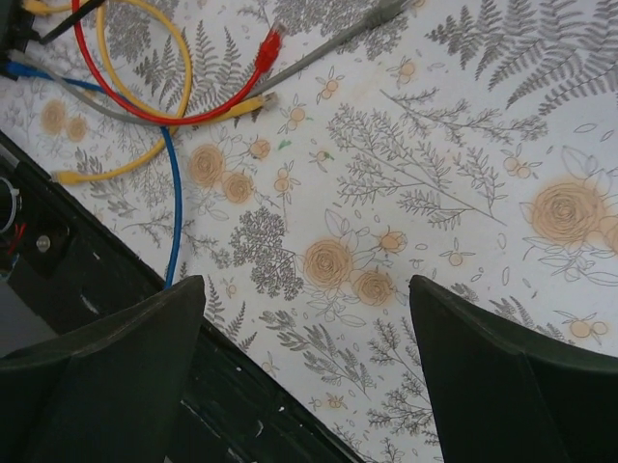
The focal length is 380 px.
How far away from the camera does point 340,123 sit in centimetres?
30.7

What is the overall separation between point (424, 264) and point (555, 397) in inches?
8.85

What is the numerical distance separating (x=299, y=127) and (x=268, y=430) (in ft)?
0.847

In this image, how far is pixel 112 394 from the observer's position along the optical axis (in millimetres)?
81

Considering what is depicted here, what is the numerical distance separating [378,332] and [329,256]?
7.0 cm

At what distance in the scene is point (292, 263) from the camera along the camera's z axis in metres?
0.317

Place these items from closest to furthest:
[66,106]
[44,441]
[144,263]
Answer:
1. [44,441]
2. [144,263]
3. [66,106]

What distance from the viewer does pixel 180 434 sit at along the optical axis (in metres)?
0.347

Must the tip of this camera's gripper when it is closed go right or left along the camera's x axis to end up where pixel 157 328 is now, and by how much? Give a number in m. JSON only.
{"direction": "left", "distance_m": 0.041}

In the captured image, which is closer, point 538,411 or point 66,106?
point 538,411

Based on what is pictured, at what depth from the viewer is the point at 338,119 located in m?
0.307

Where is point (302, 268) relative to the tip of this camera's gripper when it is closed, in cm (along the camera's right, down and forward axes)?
(-0.4, 0.8, 16.5)

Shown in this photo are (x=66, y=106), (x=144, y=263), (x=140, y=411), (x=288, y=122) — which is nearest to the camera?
(x=140, y=411)

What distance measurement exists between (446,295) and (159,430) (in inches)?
3.70

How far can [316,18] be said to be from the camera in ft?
1.039

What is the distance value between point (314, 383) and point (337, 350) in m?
0.034

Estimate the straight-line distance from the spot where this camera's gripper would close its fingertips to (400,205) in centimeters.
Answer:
16.2

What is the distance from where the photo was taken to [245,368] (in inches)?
13.07

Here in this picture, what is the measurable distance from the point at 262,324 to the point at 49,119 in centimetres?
34.2

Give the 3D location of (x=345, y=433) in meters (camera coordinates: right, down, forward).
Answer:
(0.028, 0.156, 0.297)

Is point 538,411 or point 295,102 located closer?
point 538,411

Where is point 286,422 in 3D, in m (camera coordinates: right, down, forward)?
(-0.019, 0.157, 0.316)

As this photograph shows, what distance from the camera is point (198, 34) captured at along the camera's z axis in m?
0.357

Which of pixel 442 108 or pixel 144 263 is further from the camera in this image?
pixel 144 263

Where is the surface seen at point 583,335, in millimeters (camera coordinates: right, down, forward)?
(180, 65, 246)

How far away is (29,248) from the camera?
42.2cm

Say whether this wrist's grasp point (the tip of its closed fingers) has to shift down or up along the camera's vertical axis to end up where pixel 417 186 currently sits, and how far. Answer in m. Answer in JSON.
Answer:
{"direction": "up", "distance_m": 0.056}
